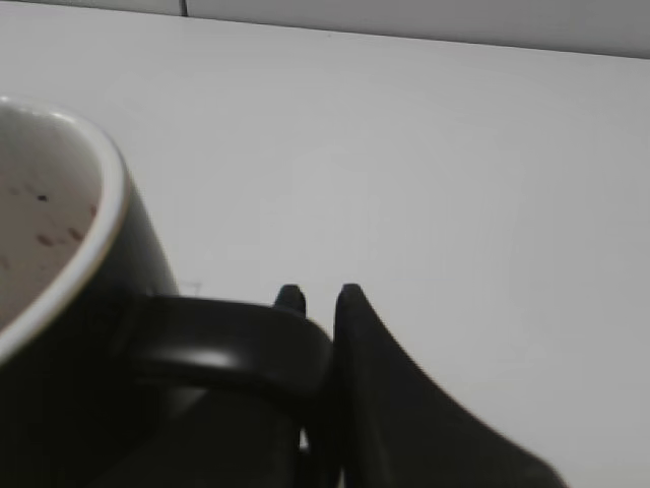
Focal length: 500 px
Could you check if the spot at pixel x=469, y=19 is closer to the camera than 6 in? no
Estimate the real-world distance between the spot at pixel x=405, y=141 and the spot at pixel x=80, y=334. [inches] 7.7 in
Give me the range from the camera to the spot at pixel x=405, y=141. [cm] 24.1 cm
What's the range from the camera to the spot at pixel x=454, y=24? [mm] 322 mm
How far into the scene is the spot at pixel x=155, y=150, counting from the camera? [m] 0.234 m
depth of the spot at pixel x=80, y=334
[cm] 6.9 cm
